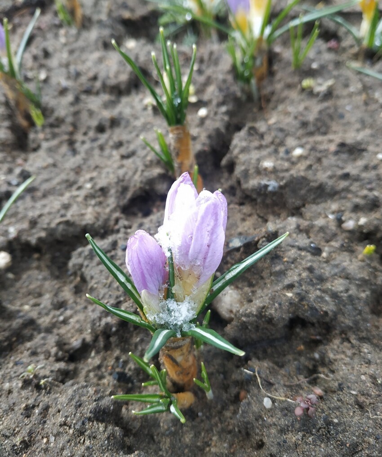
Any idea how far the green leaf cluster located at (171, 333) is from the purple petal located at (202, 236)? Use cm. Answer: 3.0 cm
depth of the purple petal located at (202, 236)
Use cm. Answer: 12.8 cm
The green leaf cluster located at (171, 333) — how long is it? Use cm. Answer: 6.6 cm
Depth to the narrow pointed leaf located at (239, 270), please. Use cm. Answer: 14.3 cm
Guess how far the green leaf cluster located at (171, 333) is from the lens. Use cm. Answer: 13.3 cm
